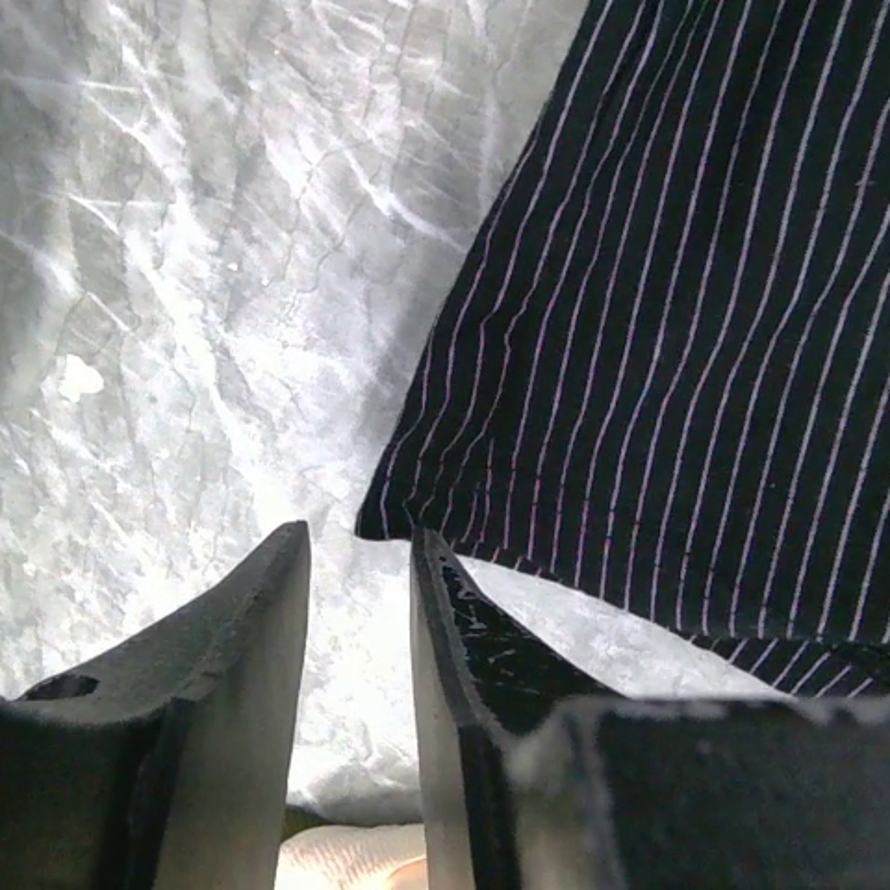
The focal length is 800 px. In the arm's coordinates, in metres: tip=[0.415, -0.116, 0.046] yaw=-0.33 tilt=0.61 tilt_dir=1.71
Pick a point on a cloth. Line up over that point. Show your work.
Cloth: pixel (790, 416)
Spot straight below the gripper: (399, 494)
Error right in the picture: about 0.073 m
Error up in the picture: about 0.026 m
Picture right, in the arm's axes = (cos(yaw), sin(yaw)) = (cos(-0.33), sin(-0.33)) = (0.946, -0.324)
Picture up, in the arm's axes = (-sin(yaw), cos(yaw)) = (0.324, 0.946)
Move = error right * picture right + error up * picture up = 0.073 * (0.946, -0.324) + 0.026 * (0.324, 0.946) = (0.077, 0.001) m
Target = tip + move = (0.415, -0.116) + (0.077, 0.001) = (0.492, -0.115) m
Length of the move = sqrt(0.077^2 + 0.001^2) = 0.077 m
Lined up already (within 0.02 m)? 0.077 >= 0.02, so no
